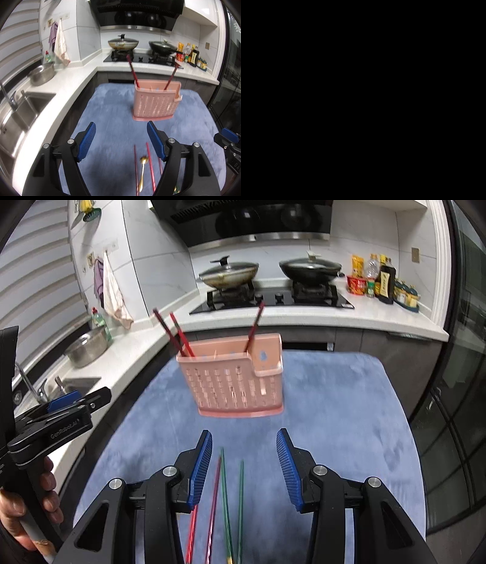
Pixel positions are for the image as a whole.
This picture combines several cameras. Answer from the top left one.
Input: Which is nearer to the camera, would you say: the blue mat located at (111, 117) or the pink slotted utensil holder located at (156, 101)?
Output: the pink slotted utensil holder
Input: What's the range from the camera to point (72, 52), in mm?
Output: 633mm
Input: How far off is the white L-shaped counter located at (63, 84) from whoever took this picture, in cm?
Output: 48.6cm
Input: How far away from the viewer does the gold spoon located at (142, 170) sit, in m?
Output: 0.211m
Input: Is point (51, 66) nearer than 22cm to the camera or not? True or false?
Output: false
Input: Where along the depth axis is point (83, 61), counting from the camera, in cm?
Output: 70.6cm
